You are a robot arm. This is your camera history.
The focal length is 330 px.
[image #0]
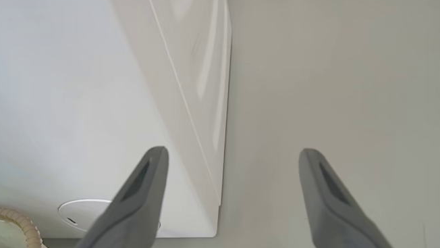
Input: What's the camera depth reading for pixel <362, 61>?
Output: ~54.6 centimeters.
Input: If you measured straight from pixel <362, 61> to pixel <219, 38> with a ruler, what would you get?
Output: ~25.5 centimeters.
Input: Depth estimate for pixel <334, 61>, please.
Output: ~55.6 centimeters.
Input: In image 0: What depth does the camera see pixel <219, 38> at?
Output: ~46.1 centimeters.
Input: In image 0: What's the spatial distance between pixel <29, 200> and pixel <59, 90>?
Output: ~18.4 centimeters.
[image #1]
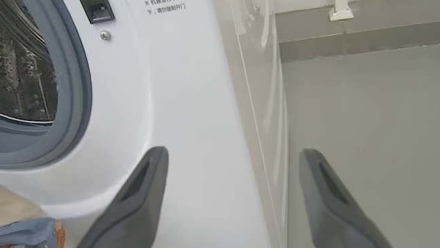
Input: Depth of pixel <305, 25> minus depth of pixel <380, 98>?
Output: ~20.0 centimeters.
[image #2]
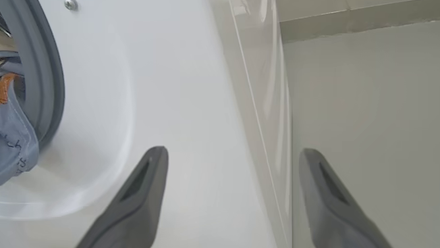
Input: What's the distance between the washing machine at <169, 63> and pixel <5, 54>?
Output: ~17.7 centimeters.
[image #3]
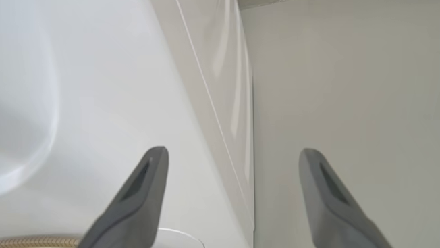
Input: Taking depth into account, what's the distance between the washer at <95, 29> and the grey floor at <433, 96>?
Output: ~57.9 centimeters.
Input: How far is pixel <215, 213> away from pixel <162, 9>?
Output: ~22.1 centimeters.
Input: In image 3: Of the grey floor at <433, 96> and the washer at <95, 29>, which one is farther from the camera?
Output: The grey floor.
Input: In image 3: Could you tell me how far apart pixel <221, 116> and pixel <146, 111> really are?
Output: ~8.9 centimeters.
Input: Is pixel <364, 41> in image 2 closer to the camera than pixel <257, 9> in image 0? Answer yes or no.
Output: No.
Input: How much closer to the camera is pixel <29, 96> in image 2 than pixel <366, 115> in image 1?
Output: 47.0 centimeters.
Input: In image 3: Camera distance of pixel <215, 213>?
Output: ~34.3 centimeters.
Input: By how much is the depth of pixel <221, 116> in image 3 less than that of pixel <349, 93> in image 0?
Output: 19.8 centimeters.
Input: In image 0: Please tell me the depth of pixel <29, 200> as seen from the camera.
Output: ~32.4 centimeters.
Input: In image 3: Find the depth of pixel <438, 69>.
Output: ~60.4 centimeters.
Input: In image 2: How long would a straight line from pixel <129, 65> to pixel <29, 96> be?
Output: ~11.7 centimeters.
